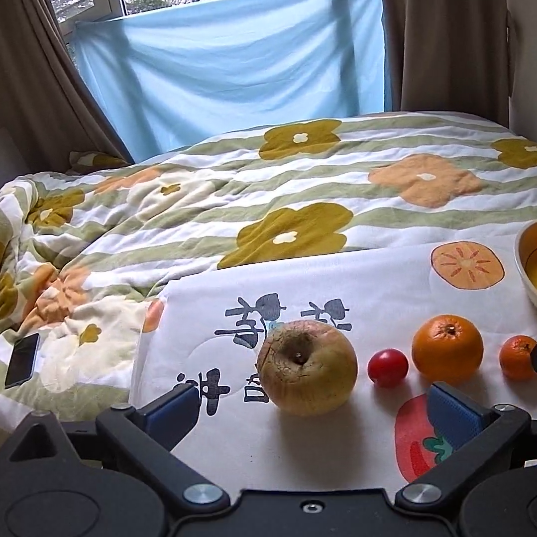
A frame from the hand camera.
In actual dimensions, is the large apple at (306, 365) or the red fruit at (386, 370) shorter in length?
The red fruit.
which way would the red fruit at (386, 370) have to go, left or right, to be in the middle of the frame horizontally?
Left.
